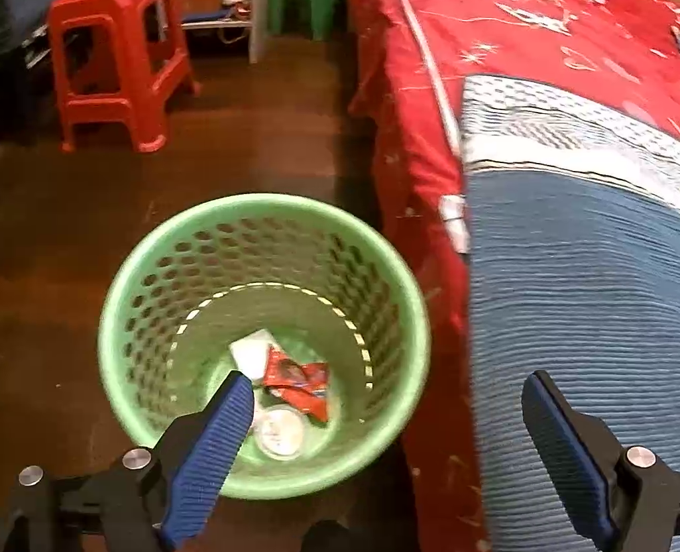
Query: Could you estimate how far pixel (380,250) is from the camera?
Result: About 36.0 cm.
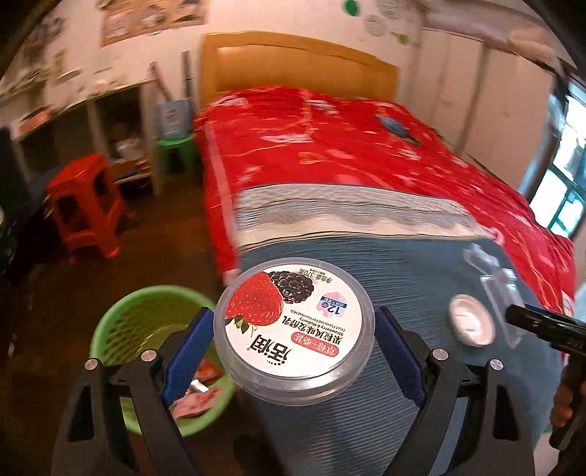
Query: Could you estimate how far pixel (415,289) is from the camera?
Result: About 29.6 cm.
